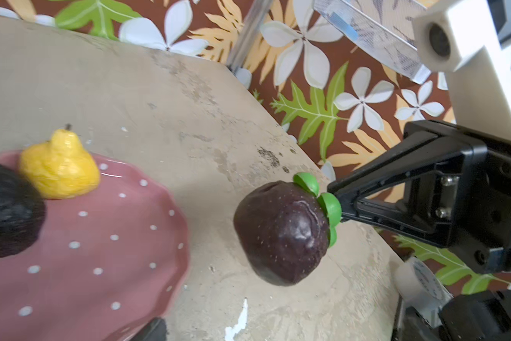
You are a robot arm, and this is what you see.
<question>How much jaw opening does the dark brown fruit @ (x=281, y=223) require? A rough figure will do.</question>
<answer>approximately 5 cm</answer>
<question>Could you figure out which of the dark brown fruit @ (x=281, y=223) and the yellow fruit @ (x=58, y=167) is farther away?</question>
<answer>the yellow fruit</answer>
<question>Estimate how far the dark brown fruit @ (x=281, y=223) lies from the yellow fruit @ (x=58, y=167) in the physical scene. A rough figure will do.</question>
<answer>approximately 21 cm</answer>
